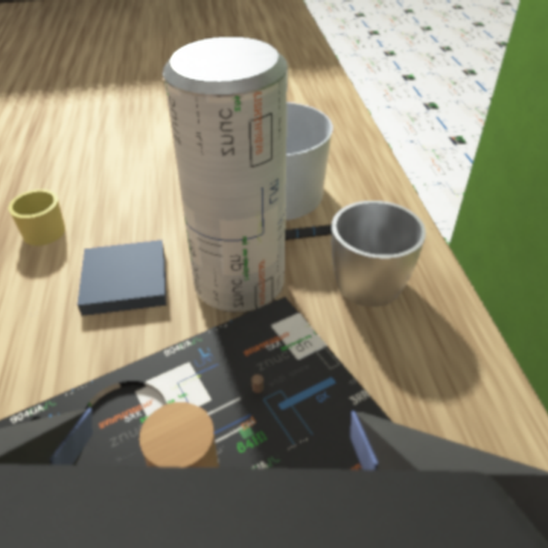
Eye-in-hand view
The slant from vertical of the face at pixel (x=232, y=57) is 90 degrees.
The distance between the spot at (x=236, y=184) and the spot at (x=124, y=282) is 10.7 cm.
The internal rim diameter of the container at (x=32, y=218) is 2.6 cm.
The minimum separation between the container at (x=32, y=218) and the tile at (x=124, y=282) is 3.2 cm.
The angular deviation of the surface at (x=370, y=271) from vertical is 4 degrees.
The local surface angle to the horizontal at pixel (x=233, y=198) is 90 degrees.
